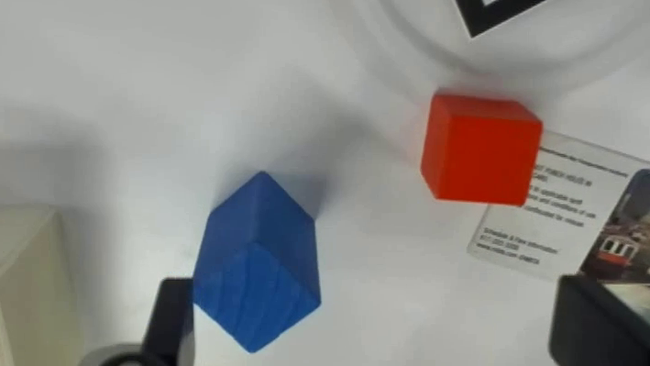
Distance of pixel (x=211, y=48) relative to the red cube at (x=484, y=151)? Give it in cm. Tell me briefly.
The red cube at (x=484, y=151) and pixel (x=211, y=48) are 9.9 cm apart.

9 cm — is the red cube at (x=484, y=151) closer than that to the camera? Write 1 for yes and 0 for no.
0

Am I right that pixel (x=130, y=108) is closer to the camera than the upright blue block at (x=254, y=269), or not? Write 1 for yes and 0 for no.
0

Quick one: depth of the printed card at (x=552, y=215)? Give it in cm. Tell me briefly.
The range from the camera to the printed card at (x=552, y=215) is 26.3 cm.

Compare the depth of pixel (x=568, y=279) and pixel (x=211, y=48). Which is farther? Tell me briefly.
In this photo, of pixel (x=568, y=279) and pixel (x=211, y=48), the more distant one is pixel (x=211, y=48).

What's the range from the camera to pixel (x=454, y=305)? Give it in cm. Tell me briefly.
Relative to the camera, pixel (x=454, y=305) sits at a depth of 27.8 cm.

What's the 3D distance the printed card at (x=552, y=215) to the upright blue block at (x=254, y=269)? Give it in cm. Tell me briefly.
The printed card at (x=552, y=215) and the upright blue block at (x=254, y=269) are 12.3 cm apart.

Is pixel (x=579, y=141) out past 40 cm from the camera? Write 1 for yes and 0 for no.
0

